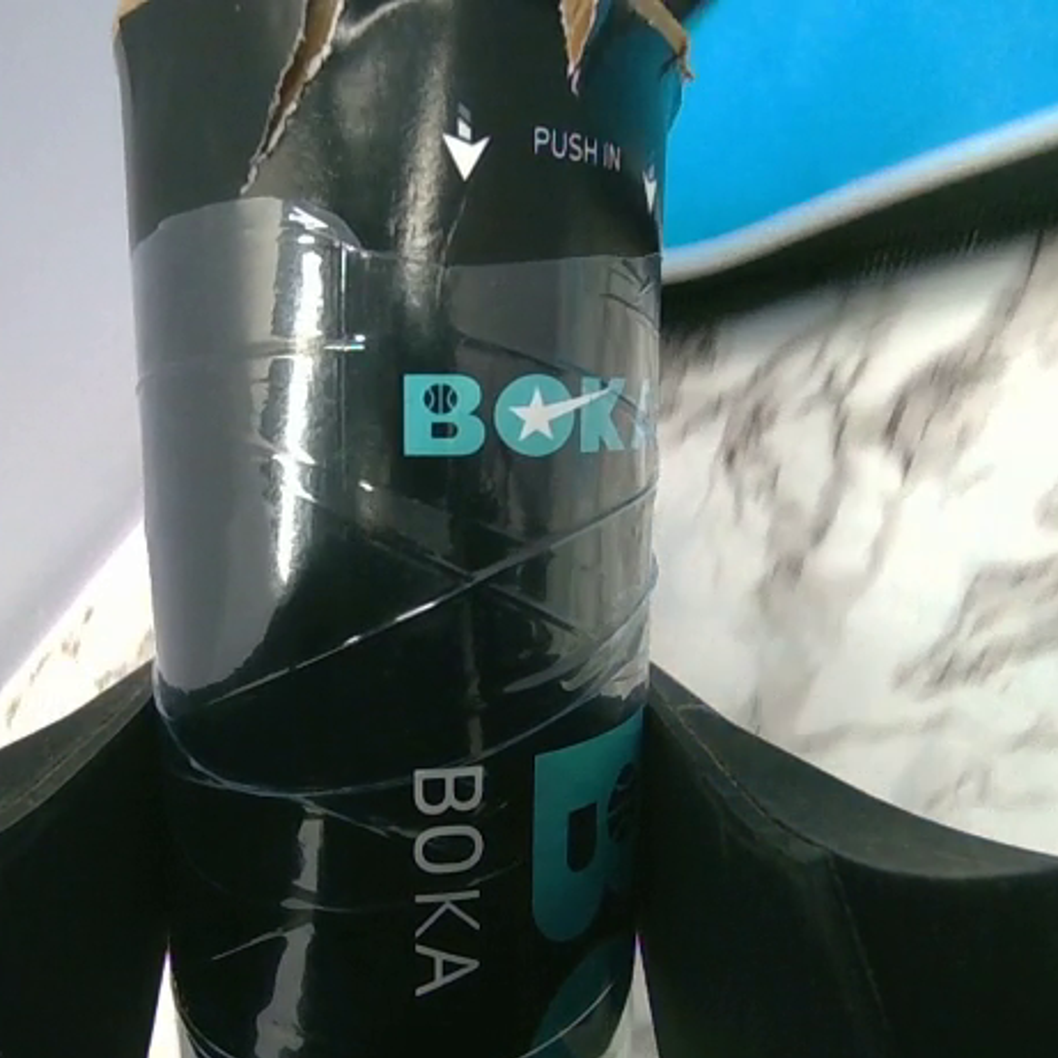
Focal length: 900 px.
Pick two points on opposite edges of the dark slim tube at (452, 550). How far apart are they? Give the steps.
Real span: about 5.7 cm
Edges: (150, 550), (648, 550)
Span in the image = 648 - 150 = 498 px
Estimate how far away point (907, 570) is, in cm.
18.2
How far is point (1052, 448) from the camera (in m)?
0.17
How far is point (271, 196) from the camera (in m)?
0.09
